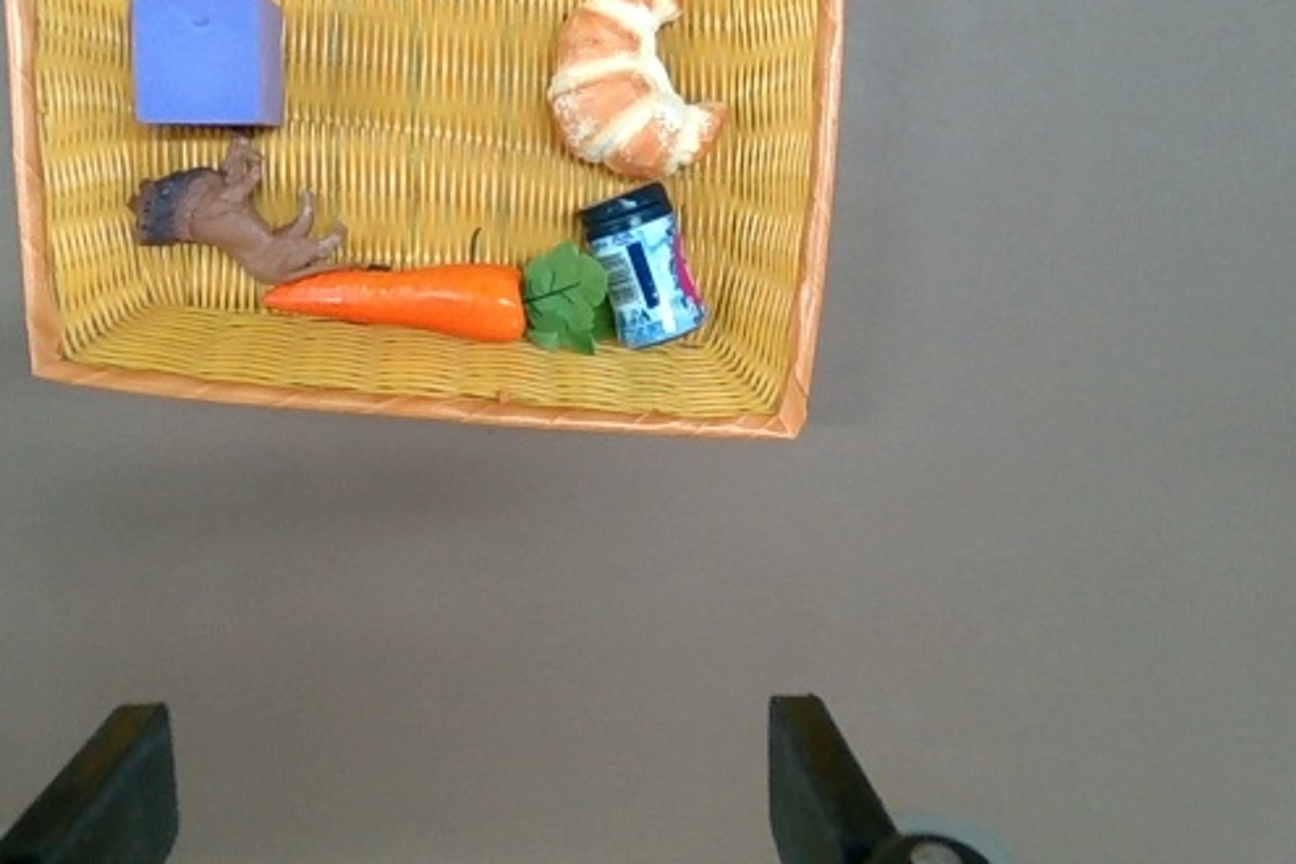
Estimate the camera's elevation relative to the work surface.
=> 22.1 in
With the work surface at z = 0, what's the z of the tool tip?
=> 16.1 in
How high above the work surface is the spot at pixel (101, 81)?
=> 0.9 in
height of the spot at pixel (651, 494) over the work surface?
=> 0.0 in
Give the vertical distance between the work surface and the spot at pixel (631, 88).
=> 1.6 in
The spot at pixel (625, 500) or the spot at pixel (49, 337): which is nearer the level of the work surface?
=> The spot at pixel (625, 500)
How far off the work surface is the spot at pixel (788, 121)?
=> 1.5 in
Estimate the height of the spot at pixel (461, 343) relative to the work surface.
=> 0.8 in
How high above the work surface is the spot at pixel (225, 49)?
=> 2.4 in
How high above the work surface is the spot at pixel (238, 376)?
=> 2.1 in
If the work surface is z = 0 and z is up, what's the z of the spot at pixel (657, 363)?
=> 0.8 in
